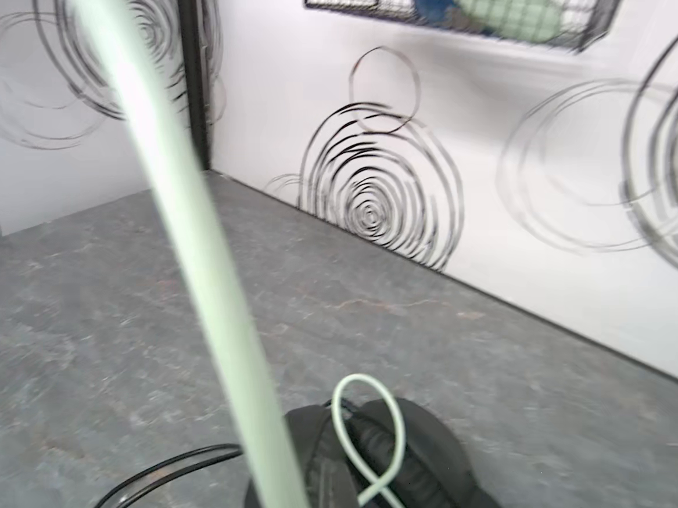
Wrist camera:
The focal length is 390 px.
From where this photo was taken, how far away is the surface at (185, 114)? (Unit: centimetres)
81.4
Determine whether the surface at (538, 450) is positioned at a distance of less than 30 cm from the camera. Return a boolean.
False
Of the surface at (107, 355) and the surface at (415, 175), which sits deeper in the scene?
surface at (415, 175)
Say which is more distant from the camera: the surface at (29, 469) or the surface at (343, 278).
surface at (343, 278)
If I'm looking through this camera, how far away is the surface at (287, 249)? (Unit: centimetres)
60.8
I'd like to know the distance between the surface at (29, 469) and the surface at (287, 249). (Unit: centimetres)
39.4
